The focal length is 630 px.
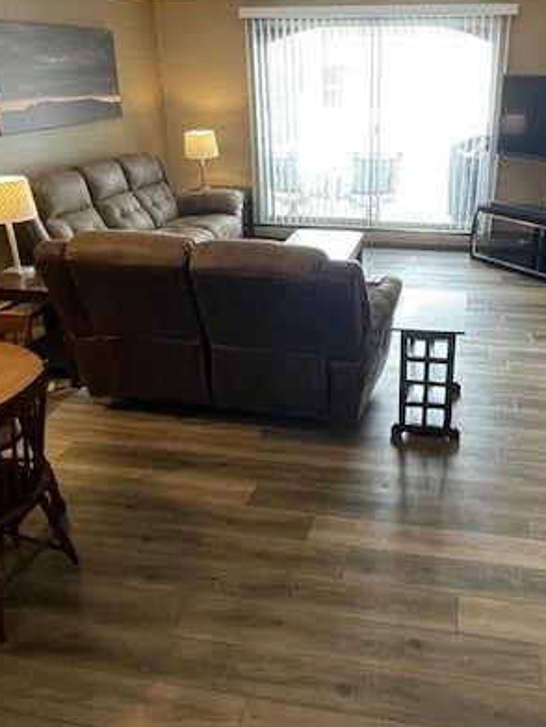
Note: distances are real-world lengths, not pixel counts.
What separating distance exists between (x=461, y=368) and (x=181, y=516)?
200 centimetres

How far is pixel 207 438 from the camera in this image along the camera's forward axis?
327 cm

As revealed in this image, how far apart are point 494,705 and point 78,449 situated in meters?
2.22

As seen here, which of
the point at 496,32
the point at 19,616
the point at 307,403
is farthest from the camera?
the point at 496,32

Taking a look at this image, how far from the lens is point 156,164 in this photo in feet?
20.9

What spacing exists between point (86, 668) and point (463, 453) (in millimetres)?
1803

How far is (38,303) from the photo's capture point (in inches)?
164

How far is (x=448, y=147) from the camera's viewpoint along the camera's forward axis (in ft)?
20.2

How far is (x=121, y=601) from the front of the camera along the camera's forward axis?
2.32 metres

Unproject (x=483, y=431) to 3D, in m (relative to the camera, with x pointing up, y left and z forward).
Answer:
(-0.34, -1.10, 3.14)

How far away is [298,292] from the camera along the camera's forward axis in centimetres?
280

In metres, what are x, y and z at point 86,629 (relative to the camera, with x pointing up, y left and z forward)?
(-0.87, 0.59, 2.23)

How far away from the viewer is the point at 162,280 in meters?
3.00

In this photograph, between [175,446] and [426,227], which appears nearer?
[175,446]

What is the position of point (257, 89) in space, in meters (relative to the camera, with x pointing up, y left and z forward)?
(2.91, 0.12, 6.58)

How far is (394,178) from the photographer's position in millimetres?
6449

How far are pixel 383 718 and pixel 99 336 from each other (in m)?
2.30

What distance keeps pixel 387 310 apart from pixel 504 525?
1241 millimetres

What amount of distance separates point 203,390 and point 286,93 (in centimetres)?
436

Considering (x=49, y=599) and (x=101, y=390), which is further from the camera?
(x=101, y=390)

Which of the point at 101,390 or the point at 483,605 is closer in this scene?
the point at 483,605

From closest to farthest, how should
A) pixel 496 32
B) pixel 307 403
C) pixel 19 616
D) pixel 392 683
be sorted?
1. pixel 392 683
2. pixel 19 616
3. pixel 307 403
4. pixel 496 32

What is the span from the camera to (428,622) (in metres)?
2.09
